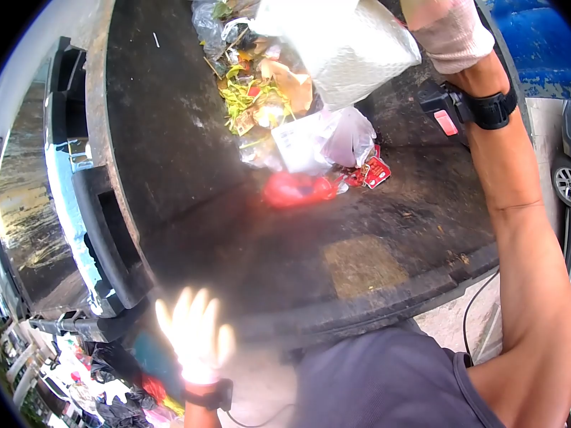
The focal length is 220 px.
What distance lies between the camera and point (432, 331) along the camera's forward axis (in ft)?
4.65

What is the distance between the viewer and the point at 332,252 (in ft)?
1.54

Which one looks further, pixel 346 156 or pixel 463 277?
pixel 346 156

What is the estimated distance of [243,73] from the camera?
78.0cm

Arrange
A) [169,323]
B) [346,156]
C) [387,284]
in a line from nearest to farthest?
[169,323] → [387,284] → [346,156]

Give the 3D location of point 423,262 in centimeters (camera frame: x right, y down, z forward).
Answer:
(25.5, 8.8, 34.3)

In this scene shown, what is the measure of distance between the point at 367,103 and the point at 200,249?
2.890ft

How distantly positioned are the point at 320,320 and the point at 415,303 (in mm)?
154

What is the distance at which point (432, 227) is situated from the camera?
1.465 feet

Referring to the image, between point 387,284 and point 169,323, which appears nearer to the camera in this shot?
point 169,323

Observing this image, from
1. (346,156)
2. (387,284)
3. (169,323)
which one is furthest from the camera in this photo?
(346,156)

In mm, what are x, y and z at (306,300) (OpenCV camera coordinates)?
(34, 144, 345)

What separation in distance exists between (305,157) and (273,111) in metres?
0.23

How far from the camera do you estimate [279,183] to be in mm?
899

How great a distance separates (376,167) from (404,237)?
0.54 m

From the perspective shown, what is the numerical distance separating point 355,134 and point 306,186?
33.2cm

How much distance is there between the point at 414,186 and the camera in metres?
0.73

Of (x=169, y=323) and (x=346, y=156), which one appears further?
(x=346, y=156)

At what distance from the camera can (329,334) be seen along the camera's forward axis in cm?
29.0

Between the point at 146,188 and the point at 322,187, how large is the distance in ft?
2.58

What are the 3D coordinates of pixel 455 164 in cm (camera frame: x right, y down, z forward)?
(44.1, -14.0, 43.9)

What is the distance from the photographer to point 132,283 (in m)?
0.23

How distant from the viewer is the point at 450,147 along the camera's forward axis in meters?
0.44
